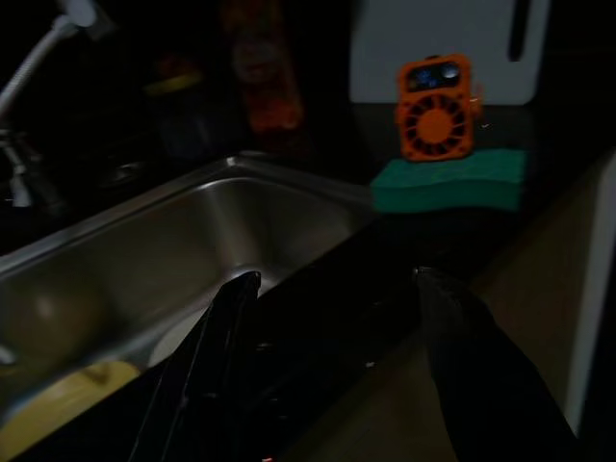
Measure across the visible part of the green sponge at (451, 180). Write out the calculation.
Actual span ≈ 11.4 cm
Opposite edges: (371, 182), (522, 179)
Apparent span = √((522 - 371)² + (182 - 179)²) = 151 px
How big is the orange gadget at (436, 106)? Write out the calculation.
Actual span ≈ 8.5 cm
Opposite edges: (430, 57), (444, 158)
Apparent span = √((444 - 430)² + (158 - 57)²) = 102 px
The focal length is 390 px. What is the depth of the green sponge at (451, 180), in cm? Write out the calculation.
Depth = focal length · actual span / apparent span = 390 · 11.4 / 151 = 29.4 cm
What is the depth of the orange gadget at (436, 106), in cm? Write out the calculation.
Depth = focal length · actual span / apparent span = 390 · 8.5 / 102 = 32.5 cm
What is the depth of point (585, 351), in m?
0.621
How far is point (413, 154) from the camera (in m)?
0.347
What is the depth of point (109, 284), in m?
0.563
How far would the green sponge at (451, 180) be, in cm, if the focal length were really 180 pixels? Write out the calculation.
Depth = focal length · actual span / apparent span = 180 · 11.4 / 151 = 13.6 cm
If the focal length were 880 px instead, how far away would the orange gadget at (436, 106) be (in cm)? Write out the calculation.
Depth = focal length · actual span / apparent span = 880 · 8.5 / 102 = 73.3 cm
